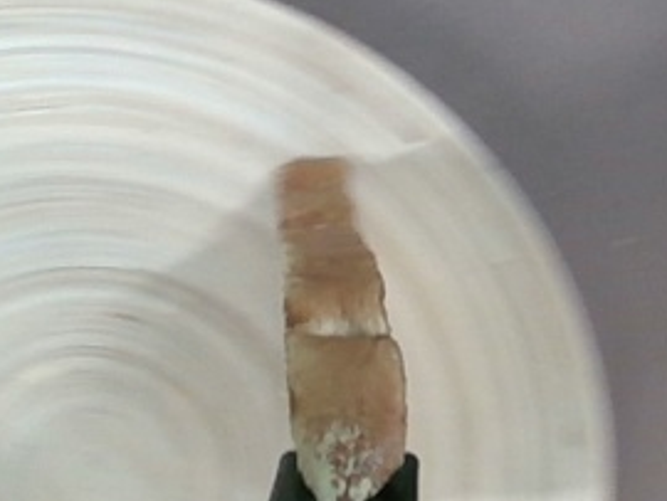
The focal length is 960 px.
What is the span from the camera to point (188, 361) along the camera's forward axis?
29.0 cm

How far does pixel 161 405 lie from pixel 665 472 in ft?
0.562

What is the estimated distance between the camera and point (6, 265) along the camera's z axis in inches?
10.78

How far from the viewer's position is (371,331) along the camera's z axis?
0.158 m

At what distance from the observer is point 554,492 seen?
0.962ft

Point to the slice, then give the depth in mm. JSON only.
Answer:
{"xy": [337, 327], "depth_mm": 158}

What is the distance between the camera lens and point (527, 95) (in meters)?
0.294

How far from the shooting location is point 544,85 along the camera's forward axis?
29.4 cm

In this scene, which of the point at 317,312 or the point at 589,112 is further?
the point at 589,112

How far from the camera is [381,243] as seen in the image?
0.273 meters

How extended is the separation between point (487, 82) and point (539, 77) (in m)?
0.017

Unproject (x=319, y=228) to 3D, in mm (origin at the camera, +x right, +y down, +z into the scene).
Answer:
(-3, -5, 214)

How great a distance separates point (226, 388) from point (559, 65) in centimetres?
14.2

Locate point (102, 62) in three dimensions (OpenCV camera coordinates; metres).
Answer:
(-0.060, -0.049, 0.251)

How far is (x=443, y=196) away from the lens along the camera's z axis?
0.266 meters

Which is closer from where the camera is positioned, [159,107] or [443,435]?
[159,107]

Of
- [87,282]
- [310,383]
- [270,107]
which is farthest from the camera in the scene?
[87,282]

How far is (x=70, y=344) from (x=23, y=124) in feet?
0.218
